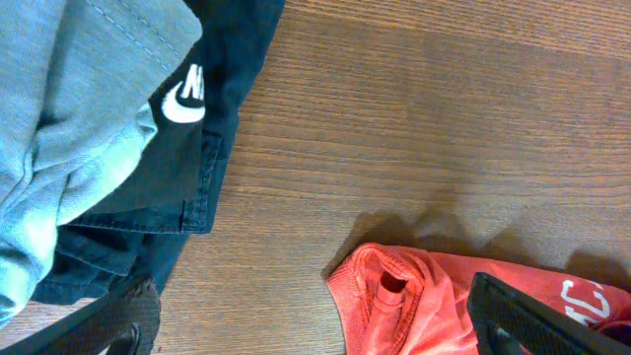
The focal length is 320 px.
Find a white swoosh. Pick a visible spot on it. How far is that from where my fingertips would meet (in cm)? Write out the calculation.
Where the fingertips would meet: pixel (312, 291), depth ≈ 9.5 cm
White swoosh: pixel (180, 113), depth ≈ 12.9 cm
Forward = object depth − fingertip depth = 12.9 − 9.5 = 3.4 cm
Right of the fingertips ≈ -5.4 cm
Down from the fingertips ≈ -6.0 cm
Straight-line distance = √(forward² + right² + down²) = √(3.4² + (-5.4)² + (-6.0)²) = 8.8 cm
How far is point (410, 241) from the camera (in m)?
0.215
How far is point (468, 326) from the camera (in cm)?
20.0
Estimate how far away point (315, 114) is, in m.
0.185
